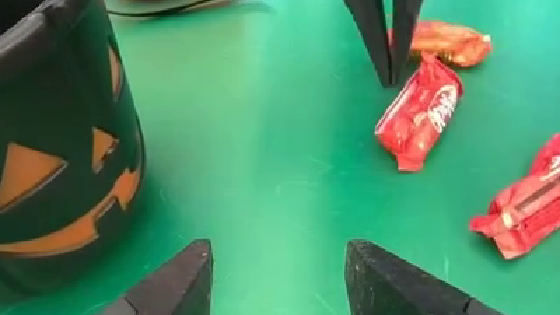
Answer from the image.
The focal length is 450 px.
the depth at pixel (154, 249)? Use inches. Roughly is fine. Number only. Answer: 9
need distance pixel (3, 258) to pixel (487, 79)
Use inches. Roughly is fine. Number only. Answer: 12
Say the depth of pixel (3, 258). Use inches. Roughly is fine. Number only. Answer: 7
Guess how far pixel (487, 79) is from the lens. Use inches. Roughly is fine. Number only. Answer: 12
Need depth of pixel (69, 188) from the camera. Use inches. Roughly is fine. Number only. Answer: 7
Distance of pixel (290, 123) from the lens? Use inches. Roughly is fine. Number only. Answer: 12
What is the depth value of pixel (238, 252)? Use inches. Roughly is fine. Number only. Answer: 9
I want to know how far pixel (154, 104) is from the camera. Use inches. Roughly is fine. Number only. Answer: 13
